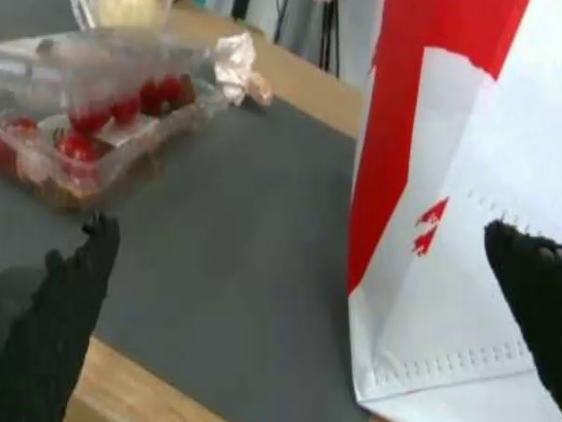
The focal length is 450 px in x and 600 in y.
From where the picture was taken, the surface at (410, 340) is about 0.215 metres away.
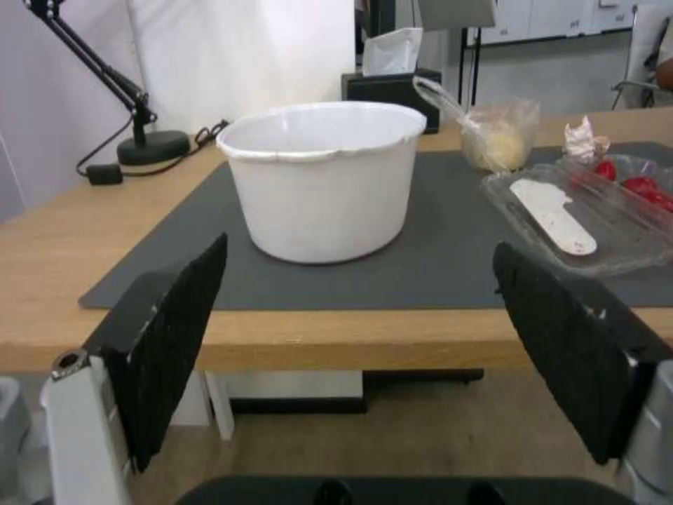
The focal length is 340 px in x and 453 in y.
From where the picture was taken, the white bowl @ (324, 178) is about 0.301 metres away.
